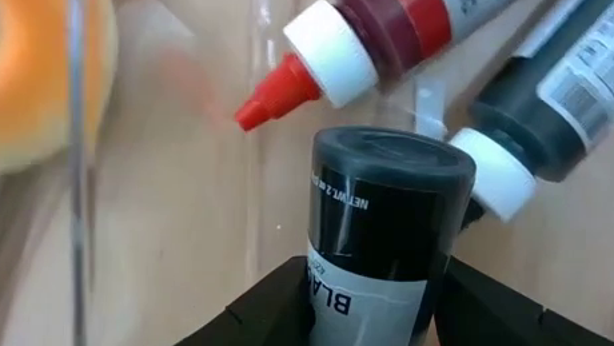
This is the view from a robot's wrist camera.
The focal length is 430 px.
Input: Does the black bottle located at (385, 205) lie farther from the camera than the red-capped tube located at (410, 4)?
(a) No
(b) Yes
Output: (a) No
Input: what's the real distance point (286, 185) to the black bottle located at (385, 205)
(a) 4 inches
(b) 3 inches
(c) 6 inches
Output: (b) 3 inches
Input: Tell me the distance from the viewpoint to the white-capped black tube located at (597, 59).
(a) 2 inches
(b) 8 inches
(c) 4 inches
Output: (c) 4 inches
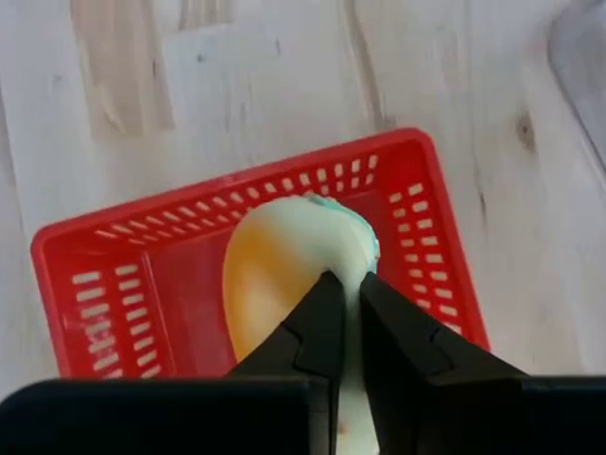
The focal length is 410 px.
Input: Does the pale yellow-orange doughnut located at (269, 273) lie farther from the camera than point (67, 381)?
(a) No
(b) Yes
Output: (b) Yes
Input: what's the real distance point (114, 121) to the pale yellow-orange doughnut located at (269, 273)
(a) 1 inch
(b) 2 inches
(c) 3 inches
(d) 6 inches
Output: (d) 6 inches
Input: Tell me the distance from the viewpoint to point (306, 223).
(a) 5 inches
(b) 2 inches
Output: (a) 5 inches
